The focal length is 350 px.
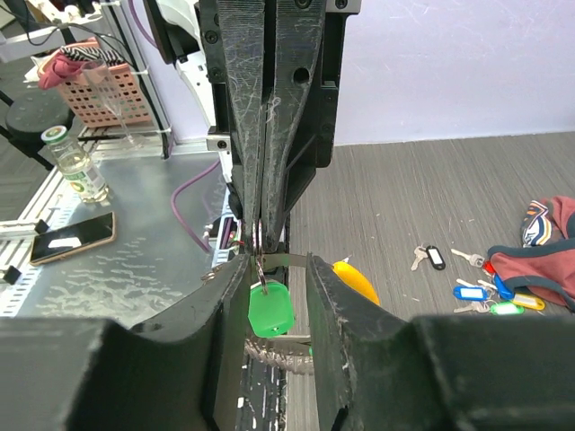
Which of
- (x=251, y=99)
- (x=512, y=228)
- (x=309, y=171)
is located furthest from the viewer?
(x=512, y=228)

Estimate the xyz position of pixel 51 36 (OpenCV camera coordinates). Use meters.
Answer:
(-0.421, -0.334, 0.636)

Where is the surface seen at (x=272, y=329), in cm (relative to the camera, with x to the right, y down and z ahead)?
(-0.5, 5.7, 18.3)

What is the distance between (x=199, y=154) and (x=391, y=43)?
1.607 feet

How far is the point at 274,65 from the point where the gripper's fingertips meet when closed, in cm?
9.2

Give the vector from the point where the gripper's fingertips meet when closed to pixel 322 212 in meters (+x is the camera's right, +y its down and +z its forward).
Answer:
(0.079, -0.032, 0.540)

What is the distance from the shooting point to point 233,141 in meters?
0.20

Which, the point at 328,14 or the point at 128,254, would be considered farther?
the point at 128,254

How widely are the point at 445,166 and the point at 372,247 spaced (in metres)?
0.27

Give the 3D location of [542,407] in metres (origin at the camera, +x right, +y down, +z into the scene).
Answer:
(0.022, 0.016, 0.030)

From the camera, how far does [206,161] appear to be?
83.5cm

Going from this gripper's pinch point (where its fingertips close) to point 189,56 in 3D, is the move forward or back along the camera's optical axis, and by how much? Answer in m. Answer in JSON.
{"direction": "forward", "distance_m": 0.358}

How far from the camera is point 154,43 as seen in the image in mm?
711

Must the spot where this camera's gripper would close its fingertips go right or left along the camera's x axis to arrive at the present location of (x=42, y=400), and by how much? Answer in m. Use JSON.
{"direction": "left", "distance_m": 0.019}

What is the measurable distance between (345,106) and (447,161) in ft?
0.84

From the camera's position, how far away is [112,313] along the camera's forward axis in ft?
1.92

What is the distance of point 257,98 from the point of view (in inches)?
6.38

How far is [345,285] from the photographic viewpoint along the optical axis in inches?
4.19

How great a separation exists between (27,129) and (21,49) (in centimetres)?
85.3

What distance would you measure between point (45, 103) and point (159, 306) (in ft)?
4.23

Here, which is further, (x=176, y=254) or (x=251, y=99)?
(x=176, y=254)

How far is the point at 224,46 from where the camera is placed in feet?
0.53

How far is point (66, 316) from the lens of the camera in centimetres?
58.9

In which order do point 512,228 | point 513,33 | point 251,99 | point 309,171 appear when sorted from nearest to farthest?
1. point 251,99
2. point 309,171
3. point 512,228
4. point 513,33

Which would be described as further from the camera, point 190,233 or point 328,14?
point 190,233

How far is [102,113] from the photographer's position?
925 mm

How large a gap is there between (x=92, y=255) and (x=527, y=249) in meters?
0.76
